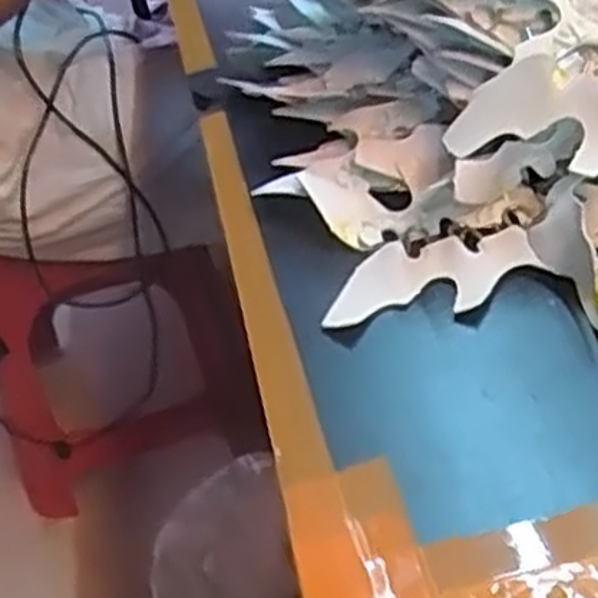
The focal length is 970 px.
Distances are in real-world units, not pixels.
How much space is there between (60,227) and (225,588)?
407mm

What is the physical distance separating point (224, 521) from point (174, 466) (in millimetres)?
273

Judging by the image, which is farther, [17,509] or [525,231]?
[17,509]

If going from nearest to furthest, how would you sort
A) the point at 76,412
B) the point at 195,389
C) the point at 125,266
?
1. the point at 125,266
2. the point at 195,389
3. the point at 76,412

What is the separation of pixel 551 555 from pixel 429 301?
153mm

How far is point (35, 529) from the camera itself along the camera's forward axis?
1372 millimetres

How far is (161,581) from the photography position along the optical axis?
101.7 centimetres

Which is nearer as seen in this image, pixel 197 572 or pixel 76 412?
pixel 197 572

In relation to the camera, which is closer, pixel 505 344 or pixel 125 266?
pixel 505 344

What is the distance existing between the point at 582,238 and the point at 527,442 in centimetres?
11.3

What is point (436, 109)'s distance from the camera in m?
0.556

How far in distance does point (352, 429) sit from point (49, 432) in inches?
34.73

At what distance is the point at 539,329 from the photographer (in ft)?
1.529

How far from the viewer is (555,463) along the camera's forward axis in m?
0.407

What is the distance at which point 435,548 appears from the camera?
38.0cm

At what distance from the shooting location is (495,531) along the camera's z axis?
0.383 meters

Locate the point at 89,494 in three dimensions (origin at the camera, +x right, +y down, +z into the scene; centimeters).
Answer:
(-28.6, 26.7, 133.7)

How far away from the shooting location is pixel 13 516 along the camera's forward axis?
1395mm

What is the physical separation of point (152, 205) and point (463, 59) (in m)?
0.622

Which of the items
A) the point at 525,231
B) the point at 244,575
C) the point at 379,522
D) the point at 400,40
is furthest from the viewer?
the point at 244,575

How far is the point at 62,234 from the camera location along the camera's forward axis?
40.19 inches

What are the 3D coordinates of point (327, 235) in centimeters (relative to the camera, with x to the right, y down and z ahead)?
(1.6, -3.4, 52.5)

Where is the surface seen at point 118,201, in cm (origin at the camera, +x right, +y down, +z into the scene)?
(-18.6, -10.1, 101.0)
